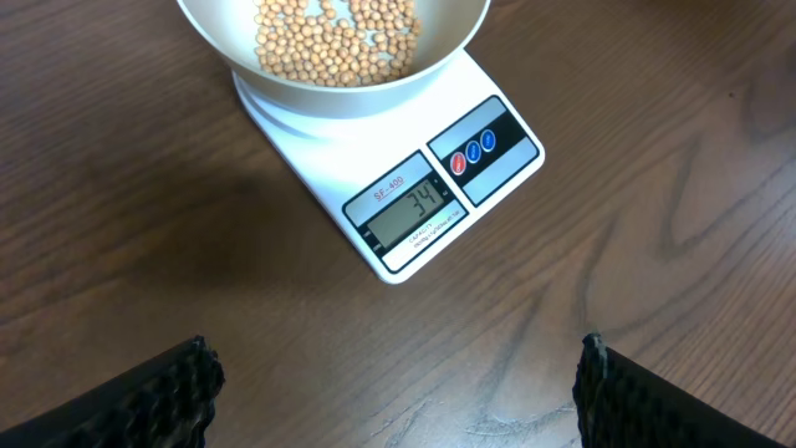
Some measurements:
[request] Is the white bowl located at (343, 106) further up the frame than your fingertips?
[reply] Yes.
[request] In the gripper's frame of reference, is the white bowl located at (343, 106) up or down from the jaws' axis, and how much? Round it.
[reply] Shift 0.03m up to line up.
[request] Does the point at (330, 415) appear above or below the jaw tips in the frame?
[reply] In the frame, the point at (330, 415) is below the jaw tips.
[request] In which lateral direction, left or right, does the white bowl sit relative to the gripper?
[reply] left
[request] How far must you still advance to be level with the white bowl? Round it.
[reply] 0.15m in the pointing direction.
